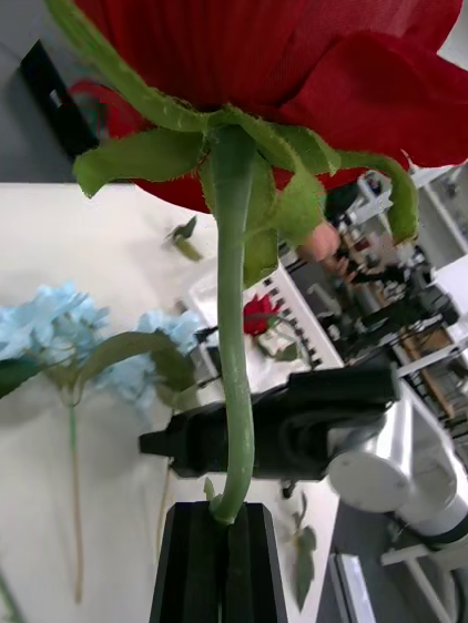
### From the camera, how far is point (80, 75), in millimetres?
2147 mm

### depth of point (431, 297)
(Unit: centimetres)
111 cm

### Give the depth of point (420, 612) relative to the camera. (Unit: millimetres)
2590 mm

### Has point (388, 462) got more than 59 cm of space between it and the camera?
no

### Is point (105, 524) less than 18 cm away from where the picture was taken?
no

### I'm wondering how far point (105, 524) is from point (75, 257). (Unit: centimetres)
34 cm

